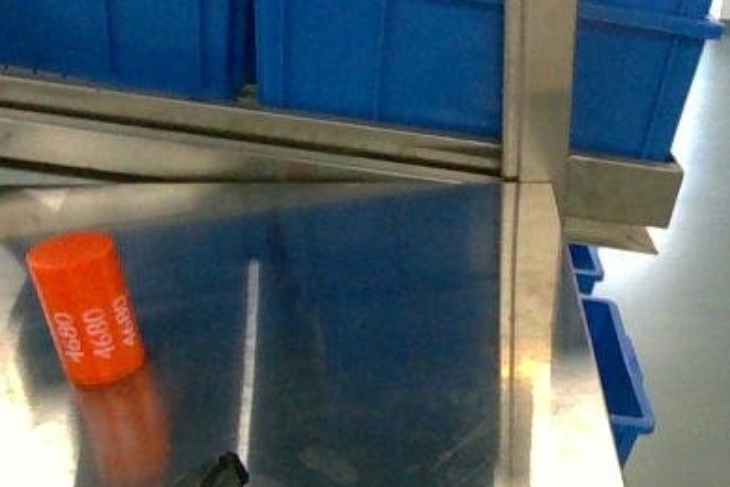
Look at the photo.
Input: Camera distance of the capacitor?
Output: Roughly 17.1 inches.
Input: How much length does the capacitor have?
Output: About 3.6 inches.
